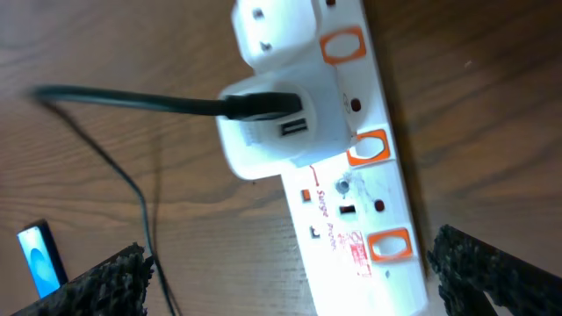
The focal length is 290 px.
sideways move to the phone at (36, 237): 32 centimeters to the left.
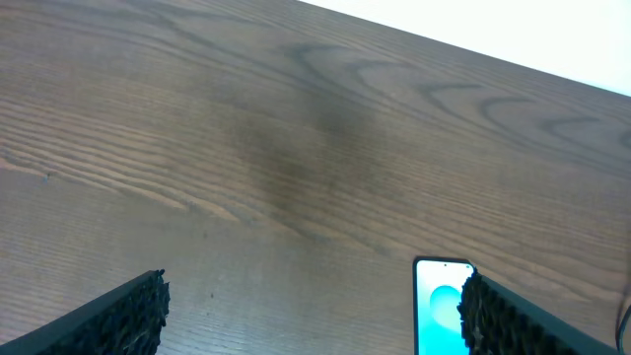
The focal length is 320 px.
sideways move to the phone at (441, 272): 15 centimeters to the right.
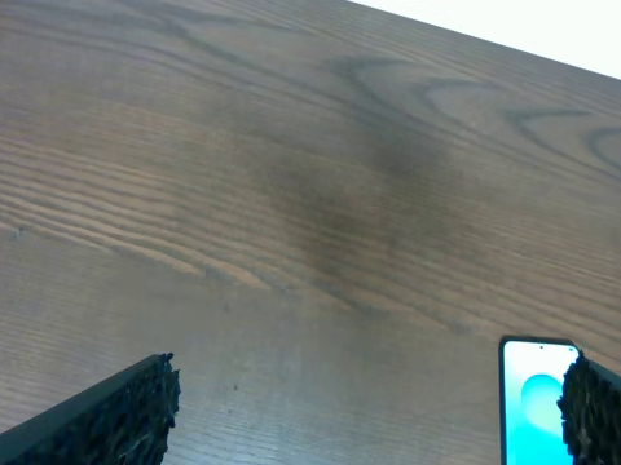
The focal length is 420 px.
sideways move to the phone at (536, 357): 15 centimeters to the right.
